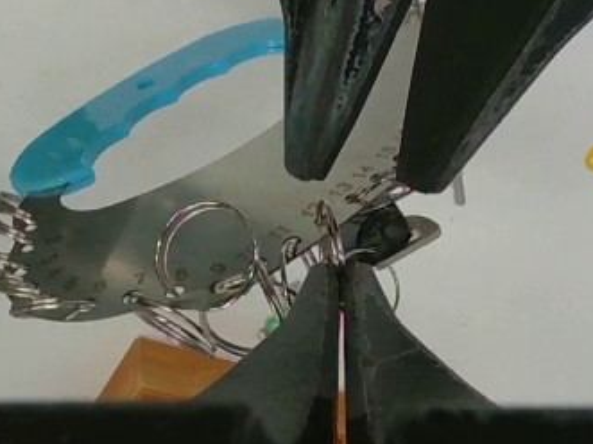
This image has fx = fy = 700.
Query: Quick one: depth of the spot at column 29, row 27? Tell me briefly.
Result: The spot at column 29, row 27 sits 37.5 cm from the camera.
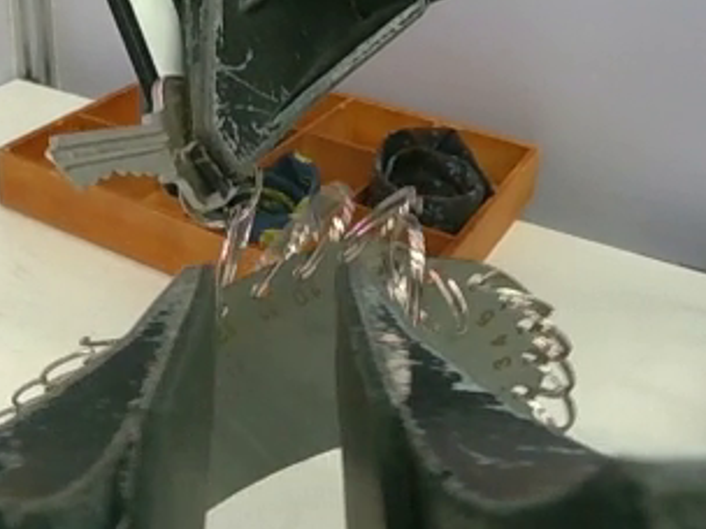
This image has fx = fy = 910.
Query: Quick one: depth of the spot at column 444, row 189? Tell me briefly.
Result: The spot at column 444, row 189 sits 65.4 cm from the camera.
